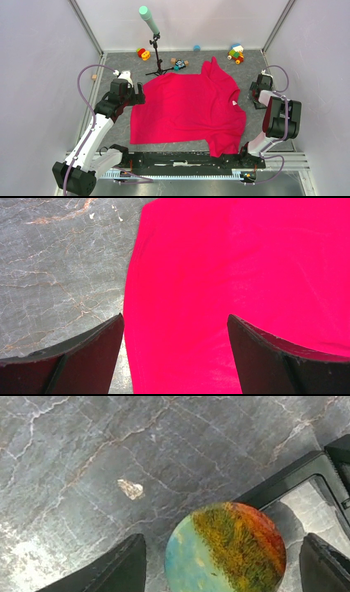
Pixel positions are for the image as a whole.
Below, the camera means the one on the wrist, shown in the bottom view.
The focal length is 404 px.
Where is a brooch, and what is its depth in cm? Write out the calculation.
Position in the image: (225, 560)
Endpoints: (171, 533), (278, 588)
Apparent size = √((278 - 171)² + (588 - 533)²) = 120 px
Physical size ≈ 4.3 cm
Distance = focal length · physical size / apparent size = 404 · 4.3 / 120 = 14.5 cm
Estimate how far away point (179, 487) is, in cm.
15.2
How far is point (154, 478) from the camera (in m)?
0.150
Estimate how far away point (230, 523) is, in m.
0.140
